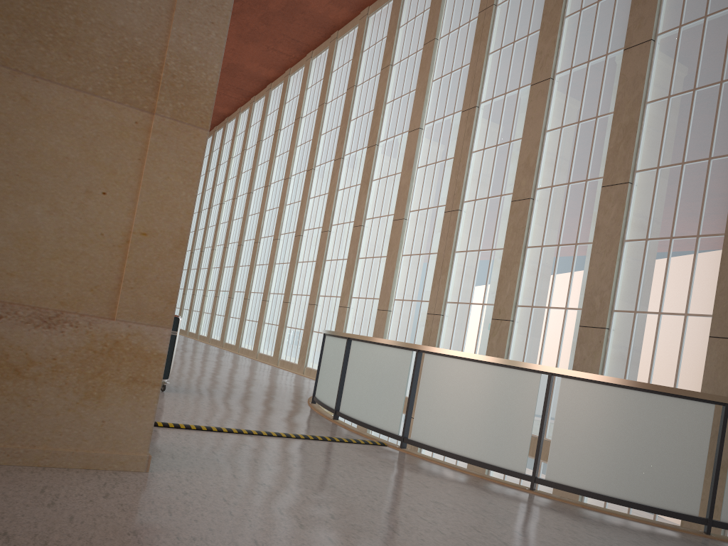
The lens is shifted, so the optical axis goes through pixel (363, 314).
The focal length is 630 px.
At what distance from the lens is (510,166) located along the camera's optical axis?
1899cm

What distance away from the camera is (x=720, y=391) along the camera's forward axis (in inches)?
478

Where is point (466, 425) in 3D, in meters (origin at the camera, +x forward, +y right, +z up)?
(9.59, 1.57, -1.70)

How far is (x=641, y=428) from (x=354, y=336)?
5659mm

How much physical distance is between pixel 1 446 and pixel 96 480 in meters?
0.90

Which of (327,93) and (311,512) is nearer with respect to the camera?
(311,512)

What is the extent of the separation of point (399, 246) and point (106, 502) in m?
19.2

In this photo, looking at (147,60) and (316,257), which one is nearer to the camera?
(147,60)

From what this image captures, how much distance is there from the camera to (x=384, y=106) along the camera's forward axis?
87.8ft

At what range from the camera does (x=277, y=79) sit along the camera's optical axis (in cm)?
4047

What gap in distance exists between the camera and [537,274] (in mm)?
17137

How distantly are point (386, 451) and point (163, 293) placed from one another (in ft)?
16.5

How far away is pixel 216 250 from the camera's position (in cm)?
4654

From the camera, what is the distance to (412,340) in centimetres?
2193

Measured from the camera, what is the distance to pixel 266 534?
16.7 feet

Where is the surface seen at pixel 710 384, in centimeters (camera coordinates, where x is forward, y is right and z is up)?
(1233, 679, -137)

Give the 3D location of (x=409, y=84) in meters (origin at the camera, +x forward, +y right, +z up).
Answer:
(25.29, 1.84, 9.22)

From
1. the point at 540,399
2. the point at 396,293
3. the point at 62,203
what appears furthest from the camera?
the point at 396,293

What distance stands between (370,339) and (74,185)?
21.8 ft

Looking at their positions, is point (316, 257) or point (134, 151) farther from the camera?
point (316, 257)

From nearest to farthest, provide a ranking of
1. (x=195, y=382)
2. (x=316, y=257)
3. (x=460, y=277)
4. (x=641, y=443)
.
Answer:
(x=641, y=443) < (x=195, y=382) < (x=460, y=277) < (x=316, y=257)

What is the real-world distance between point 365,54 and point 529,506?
86.0ft

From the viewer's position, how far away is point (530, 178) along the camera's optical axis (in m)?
17.9
